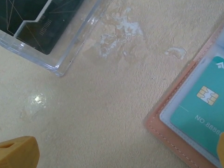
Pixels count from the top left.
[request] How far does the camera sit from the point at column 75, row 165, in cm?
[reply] 14.4
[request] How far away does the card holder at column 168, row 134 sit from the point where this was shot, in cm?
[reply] 12.3
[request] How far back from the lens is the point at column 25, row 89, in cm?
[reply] 17.8
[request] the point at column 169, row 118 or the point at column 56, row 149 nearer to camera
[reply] point at column 169, row 118
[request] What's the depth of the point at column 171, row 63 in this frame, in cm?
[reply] 13.3
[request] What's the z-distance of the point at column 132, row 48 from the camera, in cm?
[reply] 14.6
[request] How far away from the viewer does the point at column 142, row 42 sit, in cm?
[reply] 14.4
